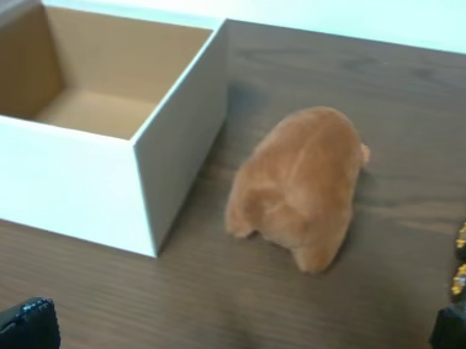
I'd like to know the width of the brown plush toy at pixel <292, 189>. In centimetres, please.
7.4 centimetres or so.
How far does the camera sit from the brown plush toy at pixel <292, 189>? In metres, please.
That's 0.242 metres.
